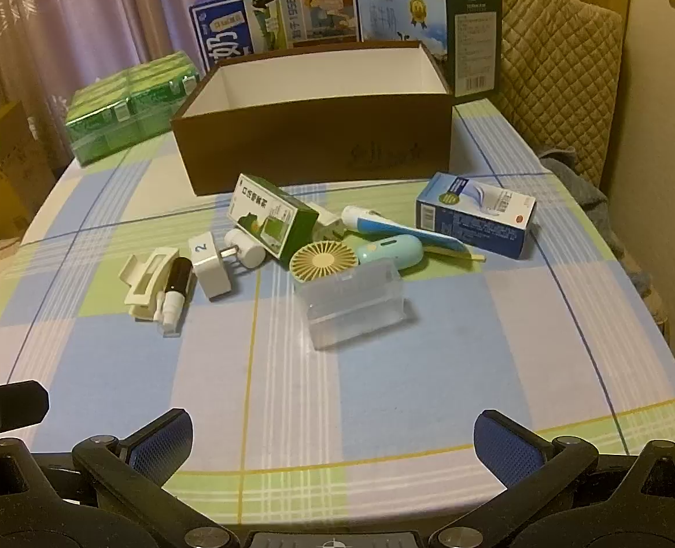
Which of the checked tablecloth at <421, 373> or the green-white carton at <271, 217> is the shorter distance from the camera?
Answer: The checked tablecloth
What distance separates the cream clip at <147, 280> from the camera, in centimeters?
Answer: 42.9 centimeters
depth from camera for point <236, 25>
(Unit: centimeters)
Answer: 63.8 centimeters
How far from the camera would you say the blue carton at <476, 214> is, in centimeters?
Answer: 41.7 centimeters
What depth would a depth sensor at the camera report for the brown open box at <317, 153>, in centimeters?
Answer: 52.2 centimeters
camera distance: point <383, 359> less than the blue tube at <393, 231>?
Answer: Yes
I'm trying to figure out if point <15, 115> or the small dark spray bottle at <176, 292> is closer to the camera. Which?
Answer: The small dark spray bottle at <176, 292>
Give me the range from the camera to point <283, 216>. (Unit: centimeters)
Answer: 42.9 centimeters
